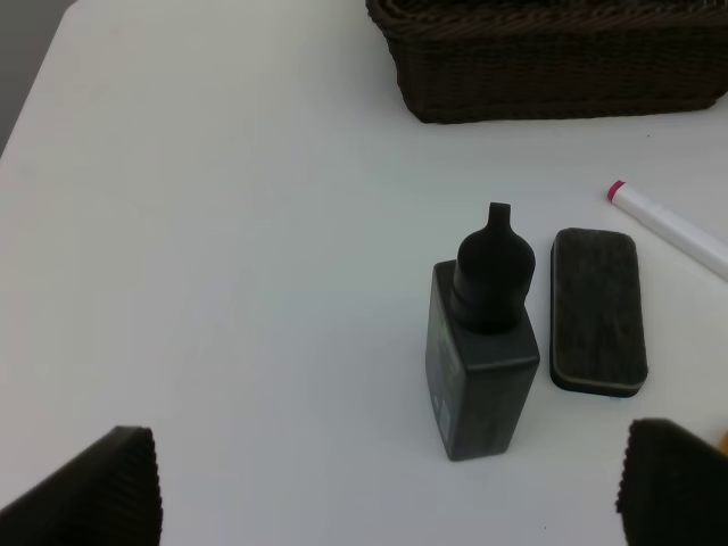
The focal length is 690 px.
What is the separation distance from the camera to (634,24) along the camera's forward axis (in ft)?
1.47

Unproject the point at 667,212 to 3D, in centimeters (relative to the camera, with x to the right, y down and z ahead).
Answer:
(20.1, -3.8, 46.0)

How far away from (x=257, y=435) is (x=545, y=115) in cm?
31.9

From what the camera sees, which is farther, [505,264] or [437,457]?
[437,457]

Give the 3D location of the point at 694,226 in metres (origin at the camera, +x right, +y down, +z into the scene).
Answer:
(0.215, -0.028, 0.452)

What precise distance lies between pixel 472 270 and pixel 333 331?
0.16 m

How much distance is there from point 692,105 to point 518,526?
34.9cm

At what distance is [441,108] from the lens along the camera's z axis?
0.52 meters

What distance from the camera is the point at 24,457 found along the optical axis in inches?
15.17

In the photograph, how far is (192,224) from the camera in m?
0.48

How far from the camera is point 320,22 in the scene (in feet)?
2.02

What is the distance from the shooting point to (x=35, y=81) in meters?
0.58

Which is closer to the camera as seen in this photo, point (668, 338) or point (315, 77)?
point (668, 338)

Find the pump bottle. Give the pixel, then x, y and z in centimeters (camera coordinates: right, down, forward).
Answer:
[484,363], at (5.2, 4.0, 29.5)

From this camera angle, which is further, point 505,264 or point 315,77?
point 315,77

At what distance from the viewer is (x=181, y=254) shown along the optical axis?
468mm

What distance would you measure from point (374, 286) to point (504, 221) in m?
0.17

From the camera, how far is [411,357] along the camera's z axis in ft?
1.37
